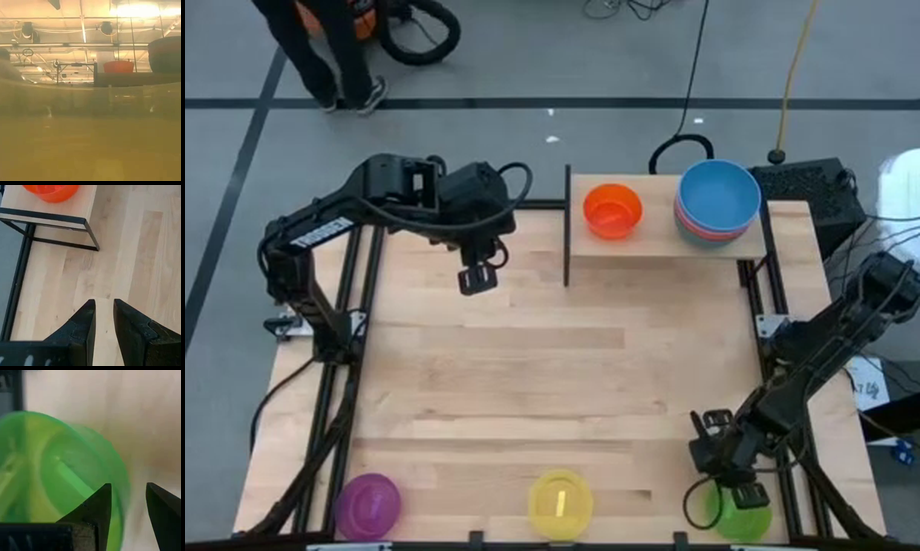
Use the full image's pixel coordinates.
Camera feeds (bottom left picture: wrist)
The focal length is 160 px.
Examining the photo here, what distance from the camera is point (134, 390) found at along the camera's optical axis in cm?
12.0

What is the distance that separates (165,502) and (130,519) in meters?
0.090

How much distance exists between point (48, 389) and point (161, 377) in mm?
107

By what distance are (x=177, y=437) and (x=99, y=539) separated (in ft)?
0.296

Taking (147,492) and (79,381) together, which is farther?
(79,381)

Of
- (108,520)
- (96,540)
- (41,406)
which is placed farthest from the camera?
(41,406)

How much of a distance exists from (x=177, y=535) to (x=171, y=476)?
0.070m

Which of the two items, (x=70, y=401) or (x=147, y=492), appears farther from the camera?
(x=70, y=401)

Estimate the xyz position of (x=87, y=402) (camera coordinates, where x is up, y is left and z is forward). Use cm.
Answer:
(5.0, 0.2, 14.4)

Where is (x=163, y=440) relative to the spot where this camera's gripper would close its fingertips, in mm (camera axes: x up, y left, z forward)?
(34, -30, 11)

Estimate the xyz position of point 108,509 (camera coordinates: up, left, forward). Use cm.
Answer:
(-2.5, -0.9, 8.3)

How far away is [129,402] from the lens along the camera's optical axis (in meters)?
0.124

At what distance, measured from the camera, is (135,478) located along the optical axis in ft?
0.453

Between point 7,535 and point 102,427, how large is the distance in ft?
0.388

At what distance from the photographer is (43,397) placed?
0.555ft

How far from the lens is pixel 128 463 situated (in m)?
0.139

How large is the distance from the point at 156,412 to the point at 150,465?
41 millimetres

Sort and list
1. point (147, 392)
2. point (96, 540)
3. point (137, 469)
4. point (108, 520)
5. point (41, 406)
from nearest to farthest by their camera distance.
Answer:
point (96, 540), point (108, 520), point (147, 392), point (137, 469), point (41, 406)

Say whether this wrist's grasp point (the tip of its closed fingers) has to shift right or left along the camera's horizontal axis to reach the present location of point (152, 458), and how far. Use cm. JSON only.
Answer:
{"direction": "right", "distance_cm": 2.5}

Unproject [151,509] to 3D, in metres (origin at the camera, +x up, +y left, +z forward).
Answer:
(-0.028, -0.035, 0.089)

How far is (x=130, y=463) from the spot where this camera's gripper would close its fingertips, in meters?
0.036

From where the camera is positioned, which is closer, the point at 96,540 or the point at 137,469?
the point at 96,540

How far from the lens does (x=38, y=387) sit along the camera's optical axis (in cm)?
16.9

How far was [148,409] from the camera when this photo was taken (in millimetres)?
118

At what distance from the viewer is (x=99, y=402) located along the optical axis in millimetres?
138

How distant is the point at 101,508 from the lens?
6.9 centimetres

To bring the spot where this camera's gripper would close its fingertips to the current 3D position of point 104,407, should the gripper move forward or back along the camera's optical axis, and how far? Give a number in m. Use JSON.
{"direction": "forward", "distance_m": 0.030}
